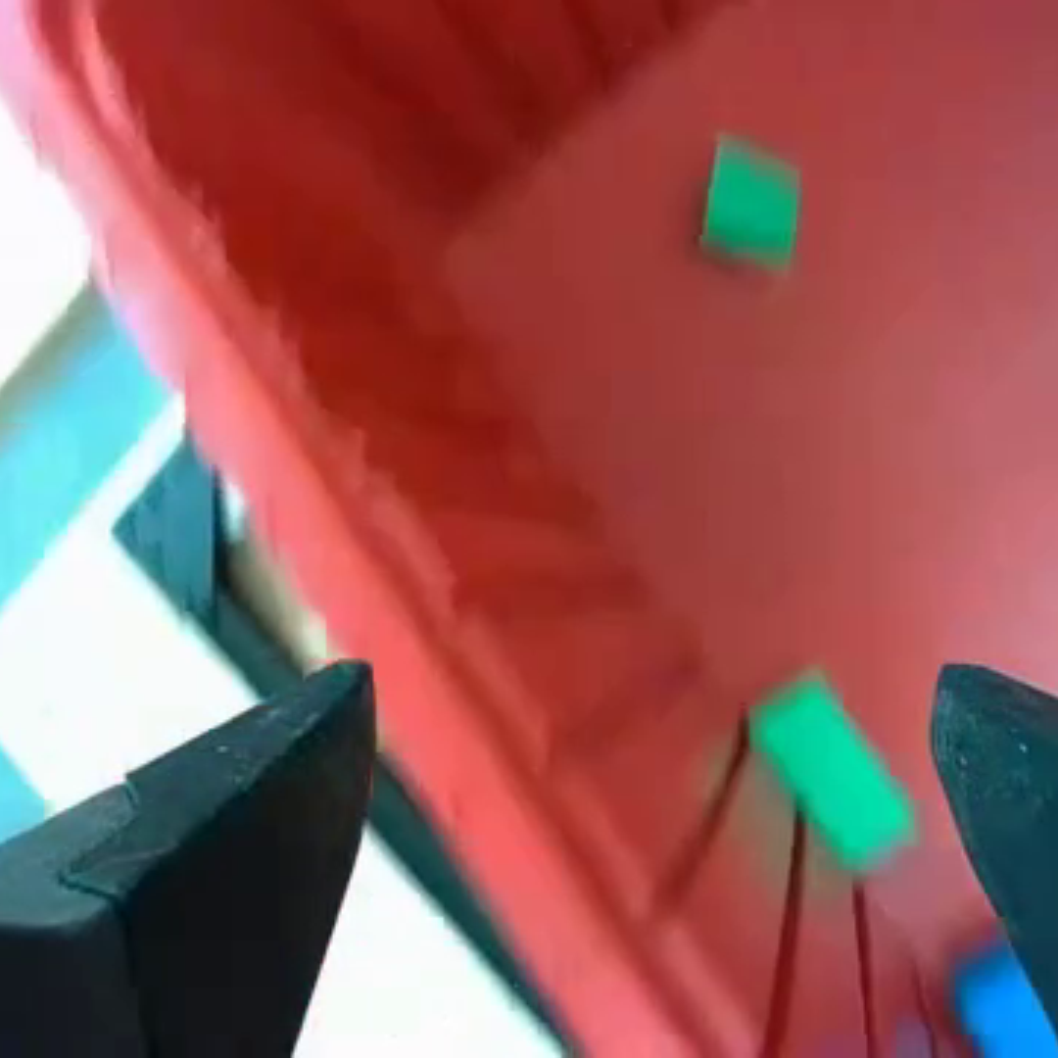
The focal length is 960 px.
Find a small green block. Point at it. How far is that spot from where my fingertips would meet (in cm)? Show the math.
Where the fingertips would meet: at (657, 704), depth ≈ 11.0 cm
Small green block: at (753, 192), depth ≈ 35.7 cm
Ahead = object depth - fingertip depth = 35.7 - 11.0 = 24.7 cm
Right of the fingertips ≈ 5.9 cm
Down from the fingertips ≈ -14.9 cm
Straight-line distance = √(ahead² + right² + down²) = √(24.7² + 5.9² + (-14.9)²) = 29.4 cm
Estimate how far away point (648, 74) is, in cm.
37.4
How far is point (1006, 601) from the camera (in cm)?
33.7
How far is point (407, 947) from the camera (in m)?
0.39
